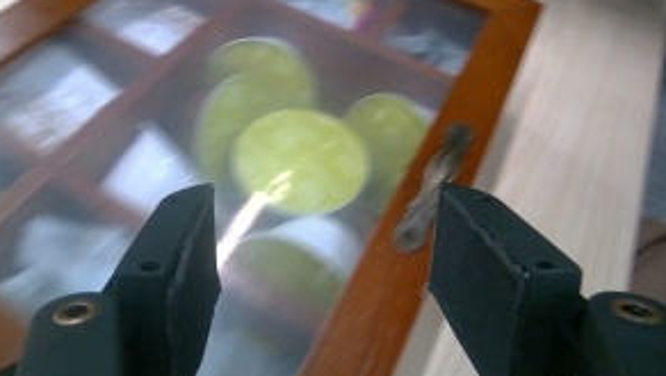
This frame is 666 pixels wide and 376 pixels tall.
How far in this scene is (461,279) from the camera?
92mm

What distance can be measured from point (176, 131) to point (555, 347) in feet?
0.521

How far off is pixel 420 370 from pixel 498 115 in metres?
0.107

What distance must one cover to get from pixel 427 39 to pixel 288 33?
0.067m

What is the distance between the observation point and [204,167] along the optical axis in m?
0.187

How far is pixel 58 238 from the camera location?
15.7 centimetres

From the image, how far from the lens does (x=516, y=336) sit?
0.076 meters

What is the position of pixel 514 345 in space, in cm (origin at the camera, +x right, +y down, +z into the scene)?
(2.7, 2.4, 7.7)

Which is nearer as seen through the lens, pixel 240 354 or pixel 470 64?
pixel 240 354

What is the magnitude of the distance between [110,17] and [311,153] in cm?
11.9

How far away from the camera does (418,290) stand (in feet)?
0.506

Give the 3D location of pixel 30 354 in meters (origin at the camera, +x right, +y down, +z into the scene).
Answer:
(-0.038, 0.021, 0.058)

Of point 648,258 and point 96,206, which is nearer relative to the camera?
point 96,206

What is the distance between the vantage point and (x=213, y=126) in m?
0.199

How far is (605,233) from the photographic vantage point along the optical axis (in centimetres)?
26.3

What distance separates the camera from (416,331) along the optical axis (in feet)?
0.689

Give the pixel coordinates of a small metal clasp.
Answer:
(432, 188)

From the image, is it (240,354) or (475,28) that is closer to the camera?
(240,354)
